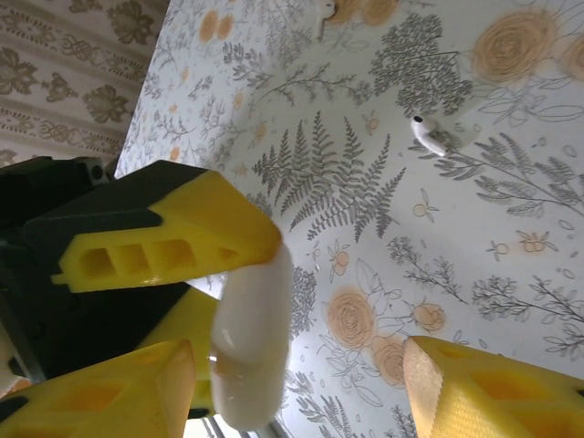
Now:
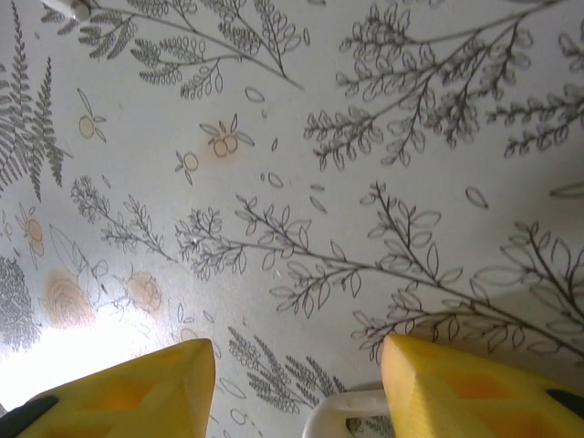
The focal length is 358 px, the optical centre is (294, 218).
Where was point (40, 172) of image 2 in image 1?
[365, 226]
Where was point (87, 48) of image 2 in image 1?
[439, 170]
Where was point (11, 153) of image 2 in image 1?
[344, 210]
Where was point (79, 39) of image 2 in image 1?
[435, 164]
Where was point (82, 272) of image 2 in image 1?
[375, 293]
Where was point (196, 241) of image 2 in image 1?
[489, 295]
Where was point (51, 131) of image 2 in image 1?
[387, 206]
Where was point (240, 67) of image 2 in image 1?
[559, 208]
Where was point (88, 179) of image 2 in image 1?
[408, 239]
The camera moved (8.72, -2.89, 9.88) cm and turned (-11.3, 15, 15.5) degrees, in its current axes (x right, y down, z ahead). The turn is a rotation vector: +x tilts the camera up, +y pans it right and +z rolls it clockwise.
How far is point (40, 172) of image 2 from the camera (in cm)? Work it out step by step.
In image 1: (365, 226)
Lens distortion: small
With the camera's turn undone = (365, 226) rotated by (11.3, -15, -15.5) degrees = (262, 149)
Parallax in x = 262 - 40 = 222 px
Pixels from centre = 262 - 294 = -32 px
Depth = (focal length · move right - pixels from centre · move ahead) / parallax = (358 · 8.72 - (-32) · 9.88) / 222 = (3121.76 - (-316.16)) / 222 = 3437.92 / 222 = 15.5 cm
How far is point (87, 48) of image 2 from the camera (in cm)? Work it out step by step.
In image 1: (439, 170)
Lens distortion: small
With the camera's turn undone = (439, 170) rotated by (11.3, -15, -15.5) degrees = (317, 76)
Parallax in x = 317 - 87 = 230 px
Pixels from centre = 317 - 294 = 23 px
Depth = (focal length · move right - pixels from centre · move ahead) / parallax = (358 · 8.72 - 23 · 9.88) / 230 = (3121.76 - 227.24) / 230 = 2894.52 / 230 = 12.6 cm
